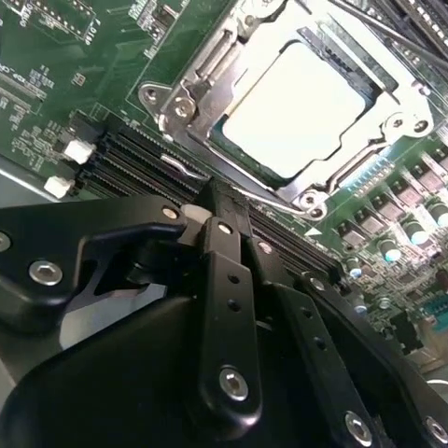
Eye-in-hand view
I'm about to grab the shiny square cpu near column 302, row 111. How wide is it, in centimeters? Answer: 4.4 centimeters
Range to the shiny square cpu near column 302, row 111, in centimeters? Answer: 14.1 centimeters
